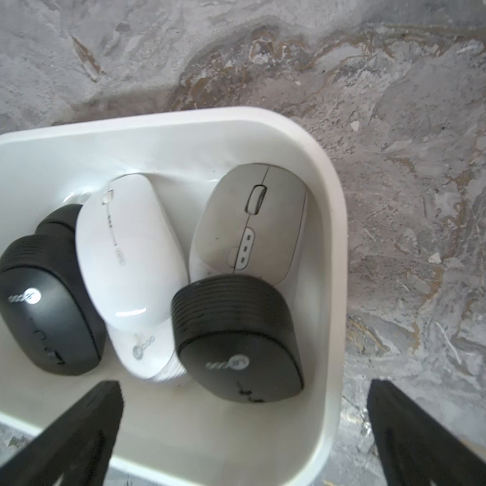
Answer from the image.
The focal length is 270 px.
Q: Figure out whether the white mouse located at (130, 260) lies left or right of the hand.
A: left
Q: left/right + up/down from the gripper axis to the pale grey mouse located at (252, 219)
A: The gripper should go 0.2 cm to the right and 3.0 cm up.
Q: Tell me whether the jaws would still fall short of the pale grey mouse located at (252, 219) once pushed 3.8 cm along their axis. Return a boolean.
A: True
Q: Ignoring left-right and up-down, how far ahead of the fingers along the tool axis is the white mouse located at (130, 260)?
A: 7.2 cm more.
